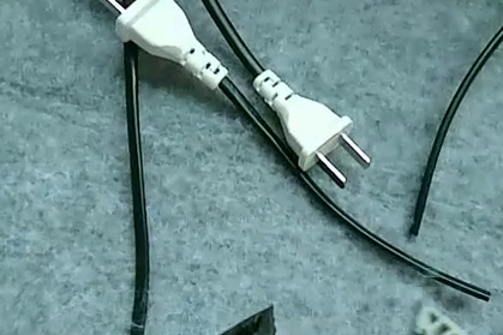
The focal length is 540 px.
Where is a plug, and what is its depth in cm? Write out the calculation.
Pixel: (316, 131)
Endpoints: (287, 138), (333, 111)
Size in pixels = sqrt((333 - 287)^2 + (138 - 111)^2) = 53 px
Real size ≈ 2.0 cm
Depth = focal length * real size / size in pixels = 540 * 2.0 / 53 = 20.4 cm
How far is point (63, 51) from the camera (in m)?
0.207
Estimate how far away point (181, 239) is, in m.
0.201
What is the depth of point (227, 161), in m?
0.206
